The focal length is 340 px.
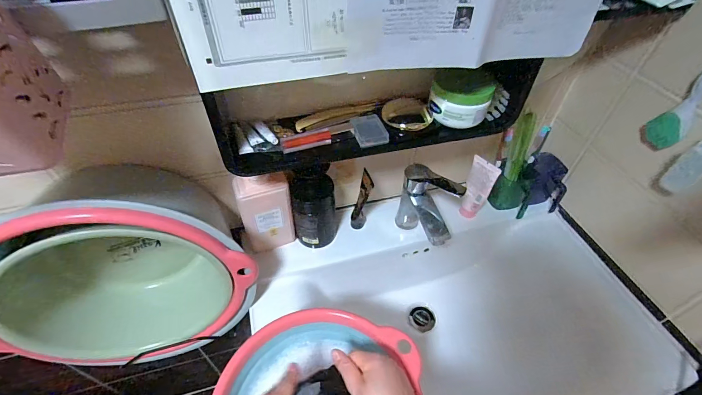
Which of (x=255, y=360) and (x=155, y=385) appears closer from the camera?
(x=255, y=360)

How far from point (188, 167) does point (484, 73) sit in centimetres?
51.0

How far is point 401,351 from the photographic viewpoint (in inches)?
19.09

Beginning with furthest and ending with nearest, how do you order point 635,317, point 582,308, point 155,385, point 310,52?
point 155,385 > point 582,308 > point 635,317 > point 310,52

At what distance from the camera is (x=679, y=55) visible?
52.8 centimetres

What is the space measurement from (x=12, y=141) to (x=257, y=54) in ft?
0.680

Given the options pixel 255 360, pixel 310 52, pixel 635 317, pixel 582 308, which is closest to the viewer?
pixel 310 52

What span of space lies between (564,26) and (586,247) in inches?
19.99

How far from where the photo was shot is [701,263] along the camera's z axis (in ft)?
1.773

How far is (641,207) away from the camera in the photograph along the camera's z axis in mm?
614

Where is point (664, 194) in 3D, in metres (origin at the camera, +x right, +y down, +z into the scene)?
(0.521, -0.005, 0.571)

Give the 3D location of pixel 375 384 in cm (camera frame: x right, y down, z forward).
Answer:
(2.8, 21.9, 40.1)

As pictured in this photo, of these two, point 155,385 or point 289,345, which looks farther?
point 155,385

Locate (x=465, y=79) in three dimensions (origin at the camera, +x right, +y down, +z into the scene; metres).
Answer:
(0.173, -0.179, 0.519)

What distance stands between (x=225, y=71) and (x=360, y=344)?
1.381 feet

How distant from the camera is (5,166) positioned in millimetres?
279

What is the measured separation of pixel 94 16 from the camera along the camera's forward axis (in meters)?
0.295

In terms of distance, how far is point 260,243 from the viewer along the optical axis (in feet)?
2.181

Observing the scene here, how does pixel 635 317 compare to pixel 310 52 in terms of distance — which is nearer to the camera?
pixel 310 52

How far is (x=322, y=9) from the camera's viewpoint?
1.080 ft

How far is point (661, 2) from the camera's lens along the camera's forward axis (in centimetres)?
44.9

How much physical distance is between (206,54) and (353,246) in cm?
51.9

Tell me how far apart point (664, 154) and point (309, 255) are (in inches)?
25.58
